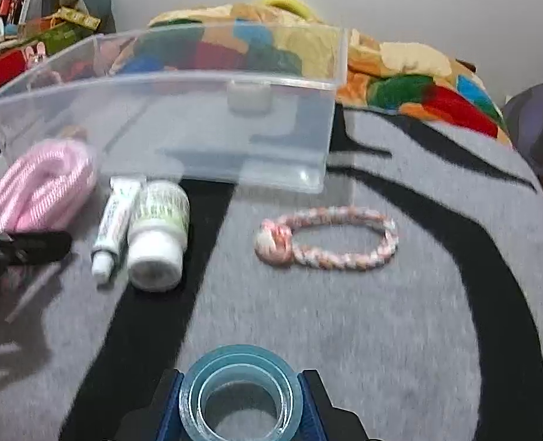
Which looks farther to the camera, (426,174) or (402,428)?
(426,174)

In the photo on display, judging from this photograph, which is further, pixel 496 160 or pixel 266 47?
pixel 266 47

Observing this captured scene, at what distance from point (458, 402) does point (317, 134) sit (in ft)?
0.48

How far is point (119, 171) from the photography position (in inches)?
9.34

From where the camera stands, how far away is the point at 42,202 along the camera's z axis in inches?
6.92

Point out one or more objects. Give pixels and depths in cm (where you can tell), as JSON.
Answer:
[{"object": "clear plastic box", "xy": [174, 132]}, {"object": "pink braided rope ring", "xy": [327, 241]}, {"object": "white toothpaste tube", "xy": [113, 229], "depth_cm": 17.8}, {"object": "translucent blue tape roll", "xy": [242, 411], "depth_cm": 11.3}, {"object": "white pill bottle", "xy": [159, 234], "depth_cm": 15.7}]

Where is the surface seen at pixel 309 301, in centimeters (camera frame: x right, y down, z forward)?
(1.7, 3.6, 15.8)

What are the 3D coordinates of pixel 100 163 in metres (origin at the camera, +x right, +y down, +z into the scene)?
(-0.117, -0.044, 0.234)

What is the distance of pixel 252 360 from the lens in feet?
0.35

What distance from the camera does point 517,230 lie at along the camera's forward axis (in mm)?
195

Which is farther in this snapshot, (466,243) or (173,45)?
(173,45)

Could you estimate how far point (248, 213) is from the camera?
0.669 feet

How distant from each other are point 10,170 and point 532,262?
336 millimetres

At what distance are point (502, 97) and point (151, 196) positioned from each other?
1.94m

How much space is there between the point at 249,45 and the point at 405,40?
1534 millimetres

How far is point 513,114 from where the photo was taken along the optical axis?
137.6 centimetres

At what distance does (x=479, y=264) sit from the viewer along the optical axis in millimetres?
173

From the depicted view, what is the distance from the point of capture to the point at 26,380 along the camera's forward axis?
122 millimetres
